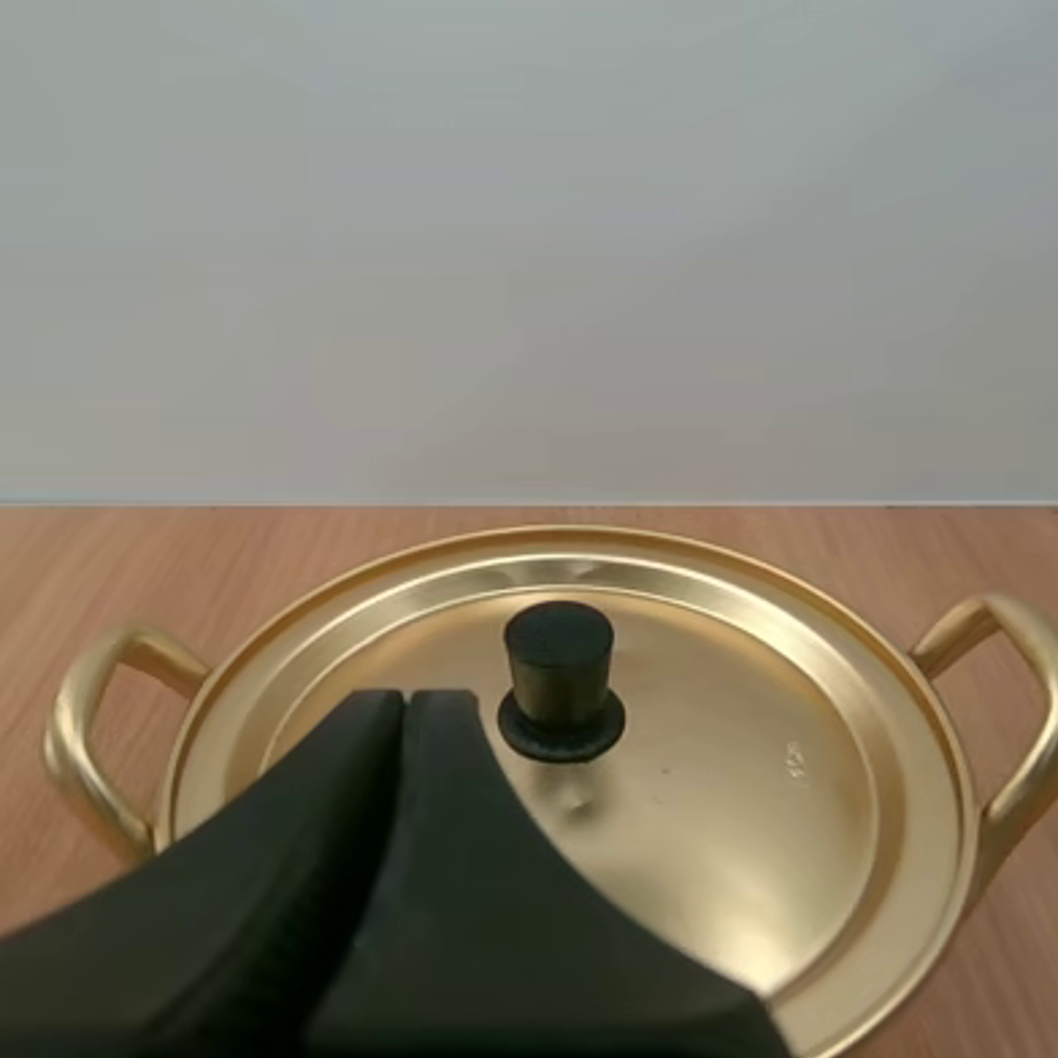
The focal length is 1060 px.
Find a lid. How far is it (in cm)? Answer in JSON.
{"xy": [772, 815], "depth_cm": 21.0}
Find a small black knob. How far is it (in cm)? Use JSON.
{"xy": [564, 715], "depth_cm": 21.6}
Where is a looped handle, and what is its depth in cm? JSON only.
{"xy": [142, 648], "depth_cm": 24.1}
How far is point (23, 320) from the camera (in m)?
0.417
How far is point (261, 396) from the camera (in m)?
0.431
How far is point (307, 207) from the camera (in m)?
0.387
